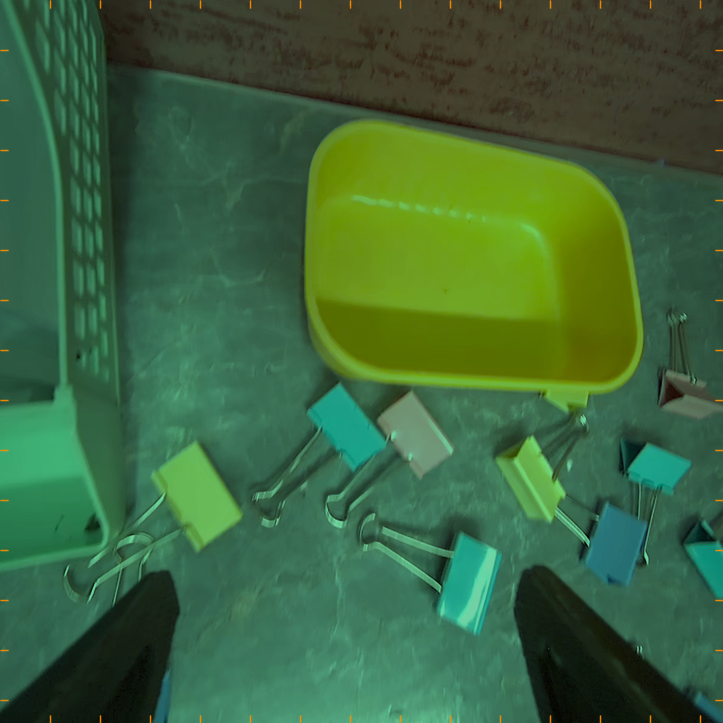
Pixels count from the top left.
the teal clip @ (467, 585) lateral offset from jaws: right: 80 millimeters
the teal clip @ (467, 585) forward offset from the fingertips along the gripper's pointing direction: 114 millimeters
